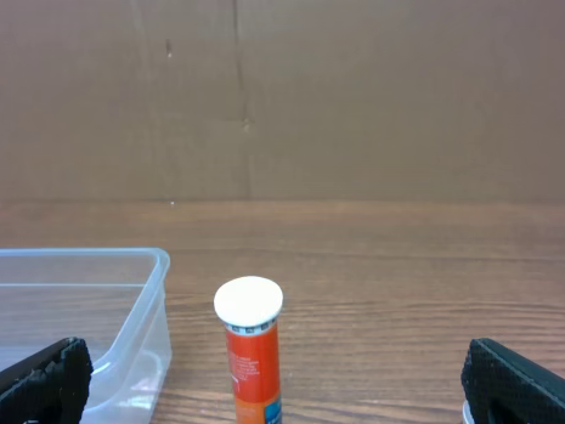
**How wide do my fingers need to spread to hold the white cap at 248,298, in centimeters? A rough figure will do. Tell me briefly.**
Probably around 3cm.

